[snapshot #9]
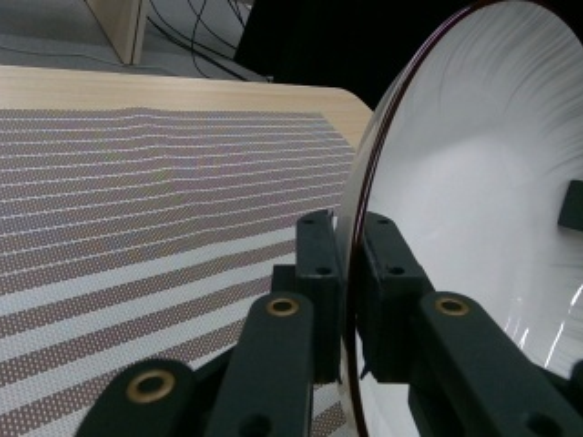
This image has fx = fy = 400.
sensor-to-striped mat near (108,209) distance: 26.1 cm.
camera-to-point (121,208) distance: 26.6 cm.
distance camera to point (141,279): 23.6 cm.
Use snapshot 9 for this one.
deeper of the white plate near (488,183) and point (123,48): Point (123,48).
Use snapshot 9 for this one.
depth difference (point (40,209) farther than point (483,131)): 7.7 cm.
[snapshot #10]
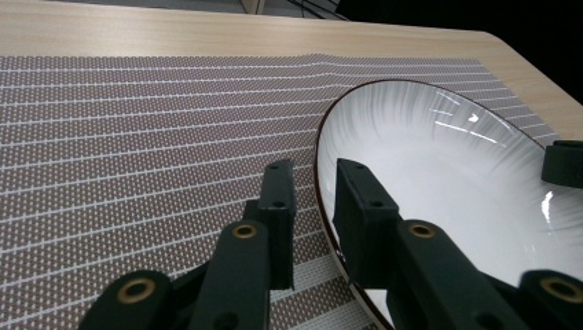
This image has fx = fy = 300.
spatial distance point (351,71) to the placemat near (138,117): 16.7 cm.
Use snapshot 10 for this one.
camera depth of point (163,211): 13.5 cm.
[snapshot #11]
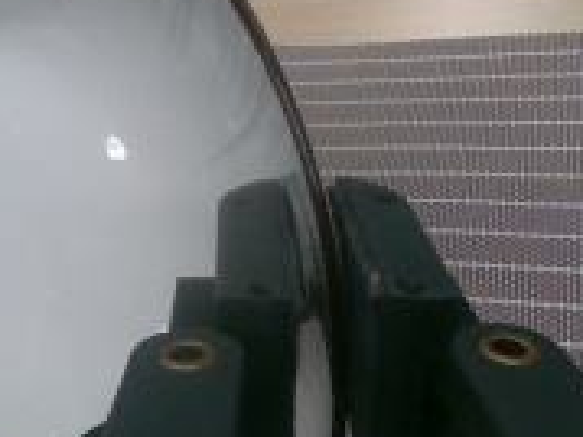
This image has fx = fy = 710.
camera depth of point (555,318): 21.9 cm.
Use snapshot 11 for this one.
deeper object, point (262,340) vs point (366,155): Point (366,155).
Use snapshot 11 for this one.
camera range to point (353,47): 31.8 cm.
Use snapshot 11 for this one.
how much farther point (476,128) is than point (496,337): 19.9 cm.
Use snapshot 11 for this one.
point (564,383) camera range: 6.5 cm.
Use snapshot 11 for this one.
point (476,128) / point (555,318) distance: 8.3 cm.
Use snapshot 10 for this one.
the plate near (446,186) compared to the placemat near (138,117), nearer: The placemat.
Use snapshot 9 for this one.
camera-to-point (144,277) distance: 23.7 cm.
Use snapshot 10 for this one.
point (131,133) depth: 15.4 cm.
